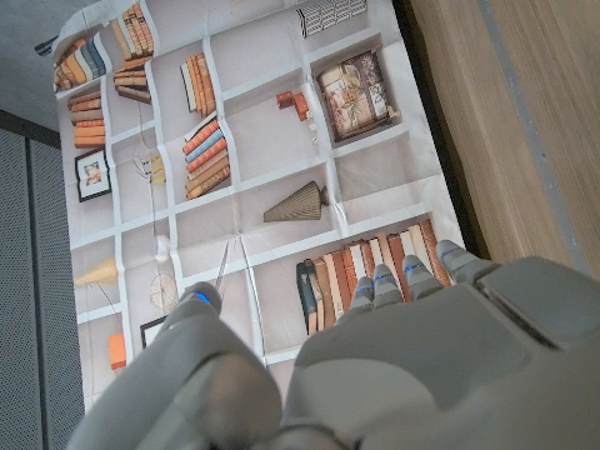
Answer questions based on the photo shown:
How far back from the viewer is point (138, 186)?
0.681 m

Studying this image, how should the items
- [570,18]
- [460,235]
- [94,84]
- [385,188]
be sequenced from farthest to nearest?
[94,84], [385,188], [460,235], [570,18]

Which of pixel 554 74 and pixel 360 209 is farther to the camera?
pixel 360 209

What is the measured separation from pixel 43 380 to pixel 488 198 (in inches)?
61.08

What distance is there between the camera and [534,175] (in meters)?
0.250

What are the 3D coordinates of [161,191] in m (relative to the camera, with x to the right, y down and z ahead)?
(-0.294, -0.064, 0.658)

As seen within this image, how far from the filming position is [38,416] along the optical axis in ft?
3.639

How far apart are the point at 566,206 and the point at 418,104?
328 millimetres

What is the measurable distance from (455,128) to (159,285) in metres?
0.630

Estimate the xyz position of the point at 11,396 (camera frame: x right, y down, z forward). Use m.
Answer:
(-0.973, 0.547, 1.076)

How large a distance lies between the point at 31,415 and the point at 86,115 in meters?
1.023

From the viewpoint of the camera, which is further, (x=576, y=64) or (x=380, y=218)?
(x=380, y=218)

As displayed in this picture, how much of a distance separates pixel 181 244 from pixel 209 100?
11.33 inches

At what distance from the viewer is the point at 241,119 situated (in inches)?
24.04

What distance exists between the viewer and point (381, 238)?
46.8 centimetres

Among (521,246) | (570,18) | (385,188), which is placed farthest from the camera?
(385,188)

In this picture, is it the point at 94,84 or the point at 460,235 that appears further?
the point at 94,84

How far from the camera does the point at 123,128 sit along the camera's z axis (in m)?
0.716

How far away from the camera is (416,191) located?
0.452m

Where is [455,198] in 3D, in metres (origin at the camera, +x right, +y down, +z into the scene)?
(0.288, -0.046, 0.477)

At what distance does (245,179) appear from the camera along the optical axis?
1.946ft

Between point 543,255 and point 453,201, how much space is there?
8.91 inches

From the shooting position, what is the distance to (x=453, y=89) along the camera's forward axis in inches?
16.37
